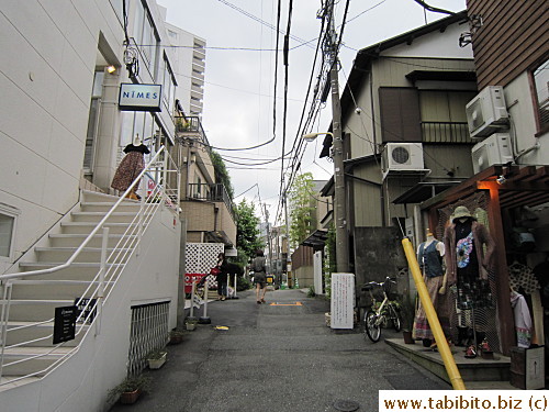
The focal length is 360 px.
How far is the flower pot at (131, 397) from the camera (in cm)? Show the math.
Edges: (119, 398), (140, 395)
Real size ≈ 23.5 cm
Size in the image = √((140 - 119)² + (398 - 395)²) = 21 px
Depth = focal length × real size / size in the image = 360 × 23.5 / 21 = 402.9 cm
